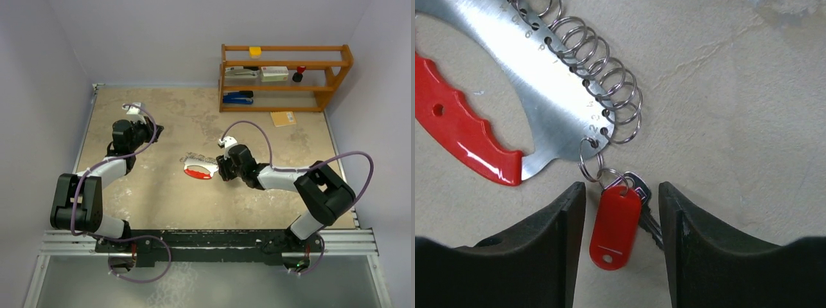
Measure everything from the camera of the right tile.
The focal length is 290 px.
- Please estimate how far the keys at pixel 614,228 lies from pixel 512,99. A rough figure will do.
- 9 cm
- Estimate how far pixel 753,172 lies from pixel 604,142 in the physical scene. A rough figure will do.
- 8 cm
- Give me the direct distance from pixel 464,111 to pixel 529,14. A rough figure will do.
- 6 cm
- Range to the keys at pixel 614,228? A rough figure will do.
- 15 cm
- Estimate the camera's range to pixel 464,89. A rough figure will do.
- 16 cm
